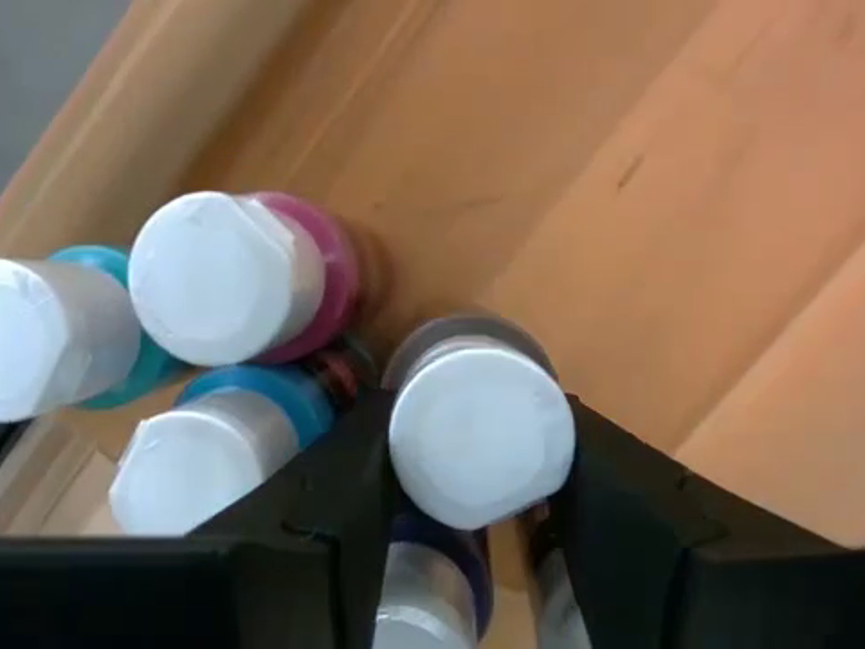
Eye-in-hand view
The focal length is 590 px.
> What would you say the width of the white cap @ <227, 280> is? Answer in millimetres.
Measured across, the white cap @ <227, 280> comes to 28 millimeters.
